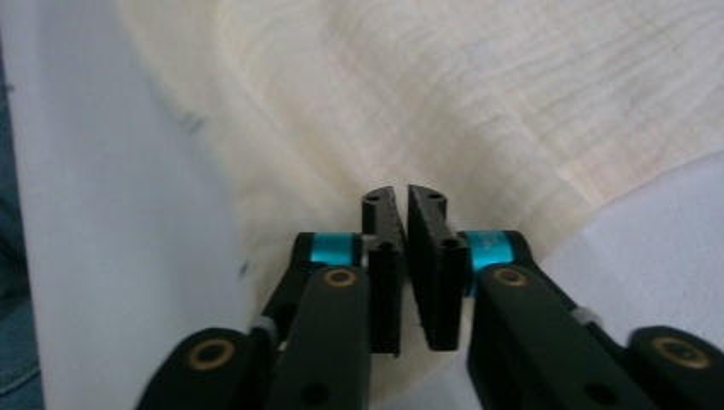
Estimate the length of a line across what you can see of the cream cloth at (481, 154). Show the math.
True size ≈ 16.8 cm
Edge pixels: (217, 154), (702, 154)
Apparent size = 702 - 217 = 485 px
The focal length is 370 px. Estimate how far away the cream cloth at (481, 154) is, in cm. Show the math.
Distance = focal length × true size / apparent size = 370 × 16.8 / 485 = 12.8 cm
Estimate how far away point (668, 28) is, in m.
0.15
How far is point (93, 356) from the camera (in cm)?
10.3
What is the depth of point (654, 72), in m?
0.14
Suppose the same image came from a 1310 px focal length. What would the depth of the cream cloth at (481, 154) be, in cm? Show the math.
Distance = focal length × true size / apparent size = 1310 × 16.8 / 485 = 45.4 cm
